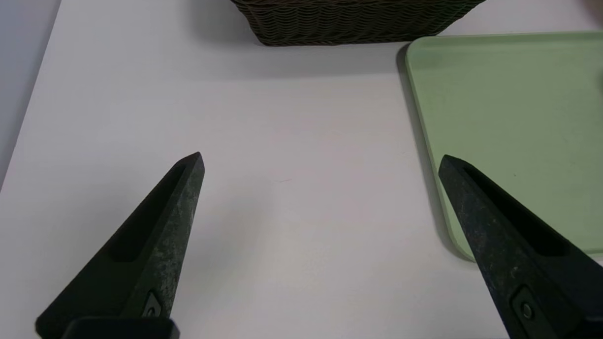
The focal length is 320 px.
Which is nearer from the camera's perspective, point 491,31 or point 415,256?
point 415,256

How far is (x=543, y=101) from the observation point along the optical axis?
364mm

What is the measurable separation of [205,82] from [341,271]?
9.92 inches

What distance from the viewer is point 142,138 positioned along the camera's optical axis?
329mm

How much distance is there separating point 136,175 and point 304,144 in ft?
0.564

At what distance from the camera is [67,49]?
374 millimetres

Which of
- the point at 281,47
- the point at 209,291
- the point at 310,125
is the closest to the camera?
the point at 209,291

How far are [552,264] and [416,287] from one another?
0.224 meters

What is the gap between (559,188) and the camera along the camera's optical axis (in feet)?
1.045

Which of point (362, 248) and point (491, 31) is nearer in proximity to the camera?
point (362, 248)

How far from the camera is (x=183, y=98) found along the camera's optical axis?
1.153ft

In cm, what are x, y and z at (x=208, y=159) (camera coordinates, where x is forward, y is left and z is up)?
(32.2, 9.4, 1.0)

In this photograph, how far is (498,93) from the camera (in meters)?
0.367

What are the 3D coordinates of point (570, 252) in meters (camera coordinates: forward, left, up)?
(0.076, -0.065, -0.020)

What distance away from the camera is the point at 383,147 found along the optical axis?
1.095ft

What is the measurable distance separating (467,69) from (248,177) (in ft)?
0.950

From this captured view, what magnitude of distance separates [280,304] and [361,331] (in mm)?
71

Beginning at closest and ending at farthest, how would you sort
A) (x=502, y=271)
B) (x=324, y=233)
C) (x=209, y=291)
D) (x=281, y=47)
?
1. (x=502, y=271)
2. (x=209, y=291)
3. (x=324, y=233)
4. (x=281, y=47)

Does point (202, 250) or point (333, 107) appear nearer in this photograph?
point (202, 250)

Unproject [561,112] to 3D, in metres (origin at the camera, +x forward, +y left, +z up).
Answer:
(0.358, -0.294, 0.064)

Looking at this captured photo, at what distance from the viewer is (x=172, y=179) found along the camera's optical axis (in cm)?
10.4

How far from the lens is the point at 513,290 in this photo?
0.270ft

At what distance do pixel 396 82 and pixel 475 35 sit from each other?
0.413ft
